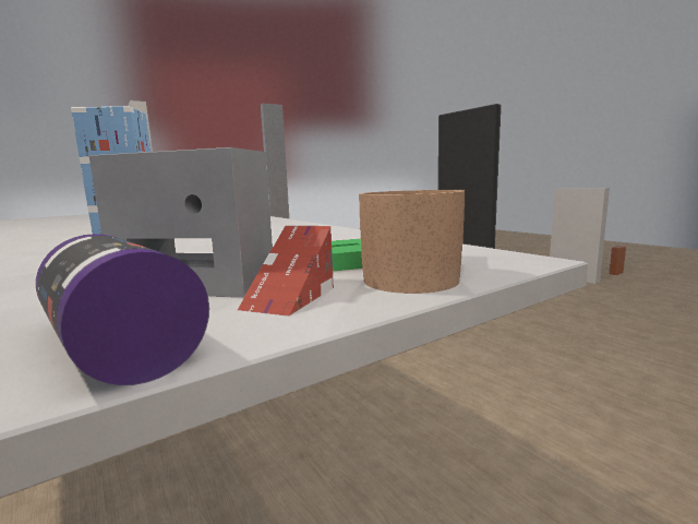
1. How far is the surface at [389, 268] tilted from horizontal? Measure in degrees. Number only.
87
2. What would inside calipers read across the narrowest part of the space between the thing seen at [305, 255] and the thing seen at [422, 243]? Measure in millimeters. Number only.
30
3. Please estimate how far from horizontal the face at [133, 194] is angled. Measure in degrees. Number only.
90
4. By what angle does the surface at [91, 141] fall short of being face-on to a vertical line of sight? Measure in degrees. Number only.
90
